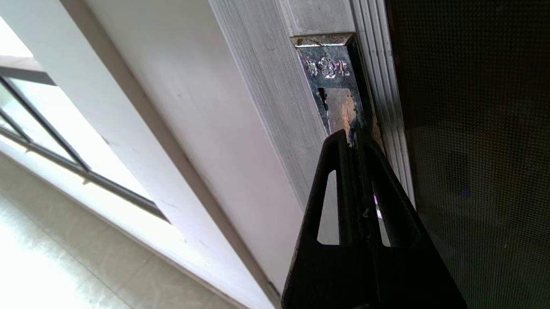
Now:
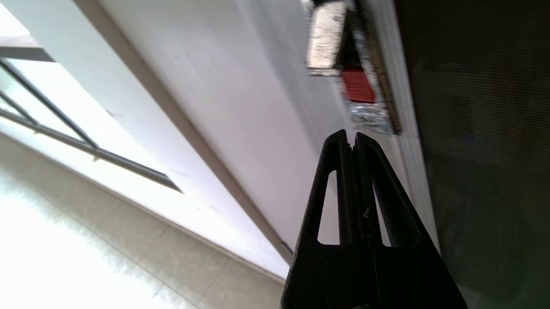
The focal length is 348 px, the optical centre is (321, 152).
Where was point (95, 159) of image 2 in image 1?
[85, 182]
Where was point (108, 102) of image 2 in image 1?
[105, 130]
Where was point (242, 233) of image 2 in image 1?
[228, 270]
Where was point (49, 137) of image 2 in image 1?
[41, 156]
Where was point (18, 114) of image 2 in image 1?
[12, 131]
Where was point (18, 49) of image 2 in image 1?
[22, 71]
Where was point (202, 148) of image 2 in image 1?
[195, 182]
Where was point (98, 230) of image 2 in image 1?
[79, 254]
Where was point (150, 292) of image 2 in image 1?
out of view
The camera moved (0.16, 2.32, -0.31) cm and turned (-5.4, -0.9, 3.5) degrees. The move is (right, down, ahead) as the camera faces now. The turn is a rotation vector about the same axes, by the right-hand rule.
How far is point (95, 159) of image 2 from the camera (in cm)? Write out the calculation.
Same point in image 1: (85, 182)
Lens distortion: small
Without the rotation = (85, 182) rotated by (5.4, 0.9, -3.5) degrees = (95, 163)
Disparity in y = 163 - 159 = 4 px, too small to triangulate
Estimated depth ≈ 207.4 cm
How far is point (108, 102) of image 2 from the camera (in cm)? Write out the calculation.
Same point in image 1: (105, 130)
Lens distortion: small
Without the rotation = (105, 130) rotated by (5.4, 0.9, -3.5) degrees = (109, 110)
Disparity in y = 110 - 102 = 8 px, too small to triangulate
Estimated depth ≈ 101.8 cm
